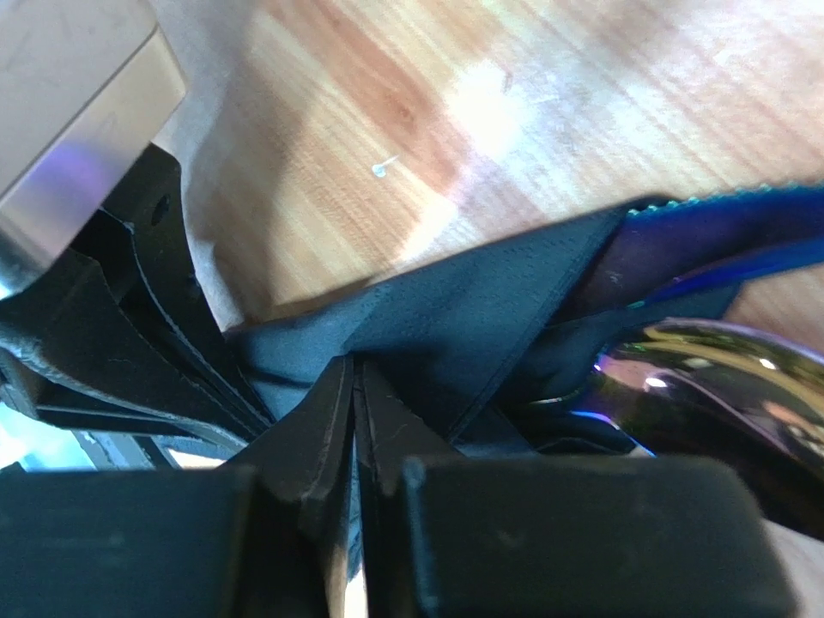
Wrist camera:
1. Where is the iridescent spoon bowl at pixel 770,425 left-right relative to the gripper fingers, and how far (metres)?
Something like 0.066m to the right.
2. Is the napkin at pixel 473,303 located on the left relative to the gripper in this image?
No
